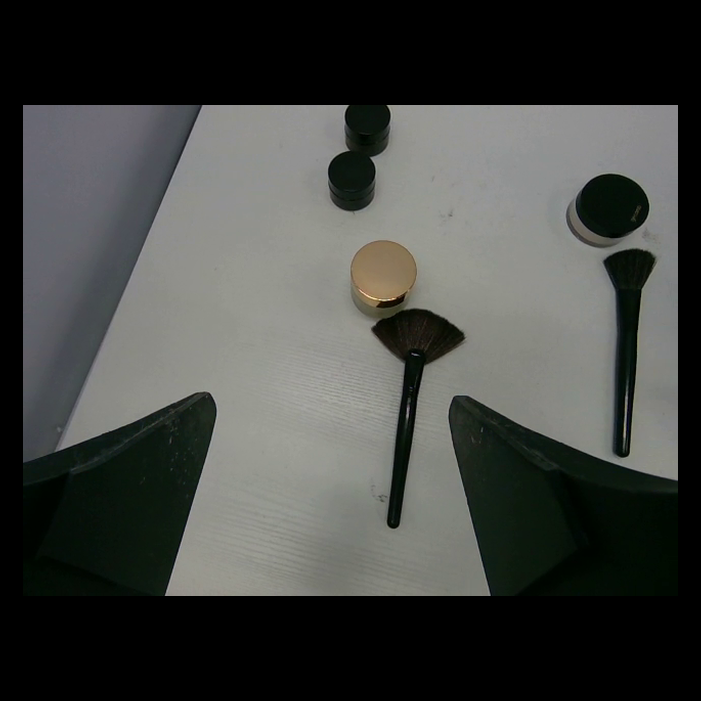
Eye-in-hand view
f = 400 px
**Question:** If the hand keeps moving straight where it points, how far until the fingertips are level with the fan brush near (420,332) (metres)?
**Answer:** Approx. 0.160 meters.

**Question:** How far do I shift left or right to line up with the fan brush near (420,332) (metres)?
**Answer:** Maybe 0.070 meters right.

